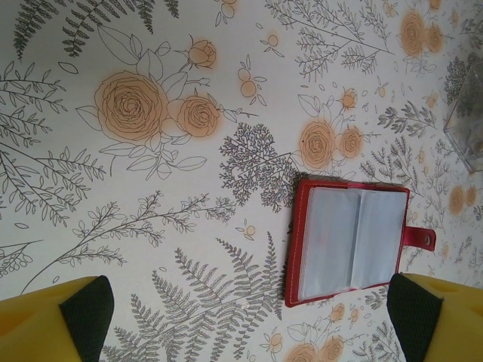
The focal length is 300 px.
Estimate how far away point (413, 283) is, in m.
0.081
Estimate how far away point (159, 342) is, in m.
0.191
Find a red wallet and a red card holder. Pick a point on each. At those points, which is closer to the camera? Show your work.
Red wallet: pixel (351, 234), depth ≈ 26.4 cm
Red card holder: pixel (413, 237), depth ≈ 30.7 cm
Comparison: 26.4 < 30.7
Answer: red wallet
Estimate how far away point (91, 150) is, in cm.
16.1
